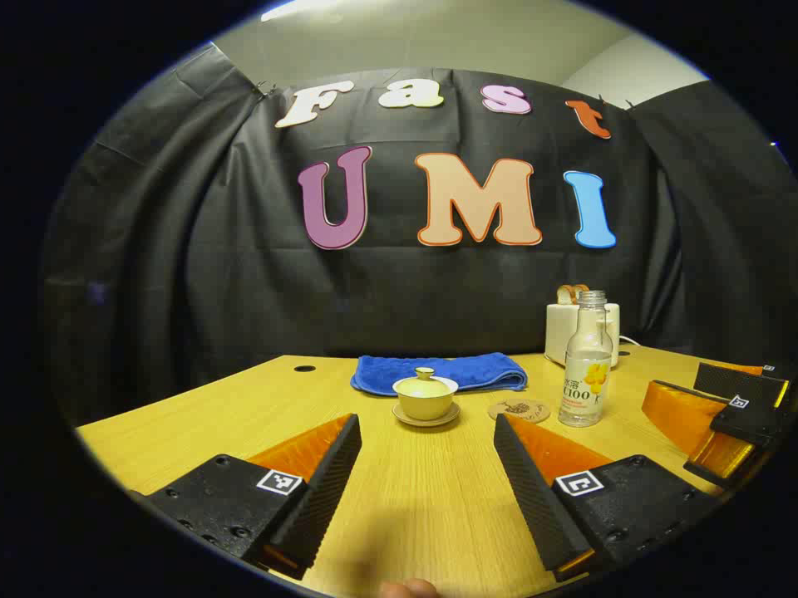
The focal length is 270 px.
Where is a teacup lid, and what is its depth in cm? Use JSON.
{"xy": [420, 387], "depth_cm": 31.0}
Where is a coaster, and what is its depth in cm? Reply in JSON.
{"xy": [450, 416], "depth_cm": 31.5}
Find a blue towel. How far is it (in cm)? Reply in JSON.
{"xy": [486, 372], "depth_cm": 46.1}
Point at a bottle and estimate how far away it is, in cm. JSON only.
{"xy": [590, 347], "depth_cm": 26.4}
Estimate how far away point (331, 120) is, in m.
0.658
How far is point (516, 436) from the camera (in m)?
0.114
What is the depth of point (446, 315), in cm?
69.3
